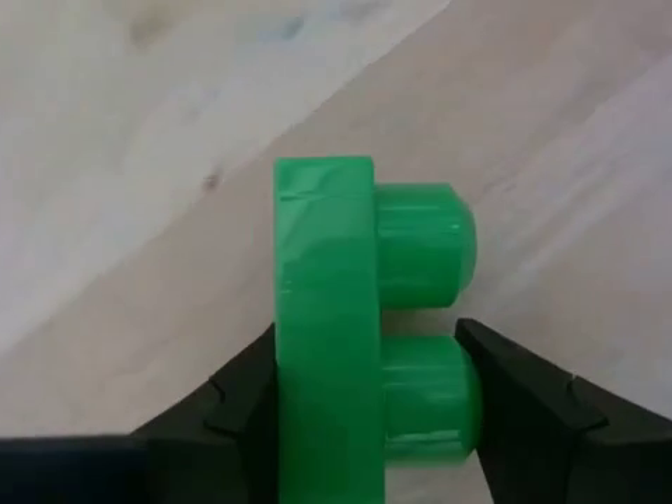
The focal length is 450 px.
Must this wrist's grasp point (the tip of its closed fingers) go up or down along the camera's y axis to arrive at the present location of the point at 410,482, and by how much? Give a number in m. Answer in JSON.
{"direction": "down", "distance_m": 0.036}

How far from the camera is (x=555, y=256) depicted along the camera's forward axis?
11.4 centimetres

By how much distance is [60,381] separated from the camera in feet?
0.385

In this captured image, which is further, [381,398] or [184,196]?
[184,196]

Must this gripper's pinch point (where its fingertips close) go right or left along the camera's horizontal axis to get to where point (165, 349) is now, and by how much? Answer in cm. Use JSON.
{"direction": "left", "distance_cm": 5.3}

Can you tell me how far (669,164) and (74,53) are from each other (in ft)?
0.533

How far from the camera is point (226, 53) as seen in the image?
4.90 inches

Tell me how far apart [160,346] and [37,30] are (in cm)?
9.8

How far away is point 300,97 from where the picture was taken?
0.400ft

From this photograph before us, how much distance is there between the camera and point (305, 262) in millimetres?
79

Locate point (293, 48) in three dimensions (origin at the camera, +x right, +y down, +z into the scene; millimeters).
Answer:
(-12, -55, 124)

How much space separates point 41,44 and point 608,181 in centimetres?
15.9

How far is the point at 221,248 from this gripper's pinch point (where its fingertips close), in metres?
0.045

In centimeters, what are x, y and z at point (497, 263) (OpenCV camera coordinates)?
(4.1, 0.3, 11.5)

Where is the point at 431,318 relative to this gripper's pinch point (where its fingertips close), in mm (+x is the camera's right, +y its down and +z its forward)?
(15, -4, 3)

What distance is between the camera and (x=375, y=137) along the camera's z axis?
12.0cm

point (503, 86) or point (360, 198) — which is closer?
point (360, 198)

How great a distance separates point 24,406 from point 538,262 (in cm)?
13.9

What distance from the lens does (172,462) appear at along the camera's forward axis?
4.2 cm

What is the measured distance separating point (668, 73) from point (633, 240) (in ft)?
0.147

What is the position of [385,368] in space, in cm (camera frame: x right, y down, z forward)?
(0.9, 2.1, 8.3)

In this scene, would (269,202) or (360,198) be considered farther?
(269,202)

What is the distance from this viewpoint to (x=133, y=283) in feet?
0.390

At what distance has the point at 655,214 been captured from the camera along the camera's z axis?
0.114 metres

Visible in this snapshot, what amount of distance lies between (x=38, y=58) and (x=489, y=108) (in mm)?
126
